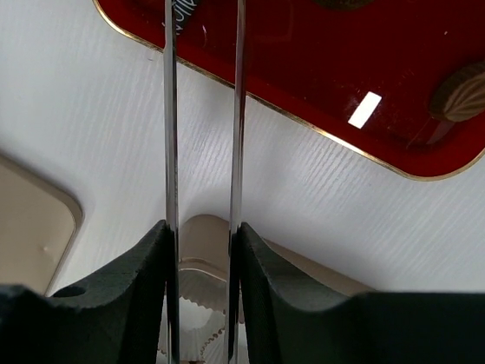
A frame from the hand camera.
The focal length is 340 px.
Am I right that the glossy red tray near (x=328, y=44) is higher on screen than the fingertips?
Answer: yes
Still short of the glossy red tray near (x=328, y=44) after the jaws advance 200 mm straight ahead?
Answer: no
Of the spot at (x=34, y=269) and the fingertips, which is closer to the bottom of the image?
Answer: the spot at (x=34, y=269)
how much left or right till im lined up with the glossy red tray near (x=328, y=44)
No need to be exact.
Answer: 70 mm to the right
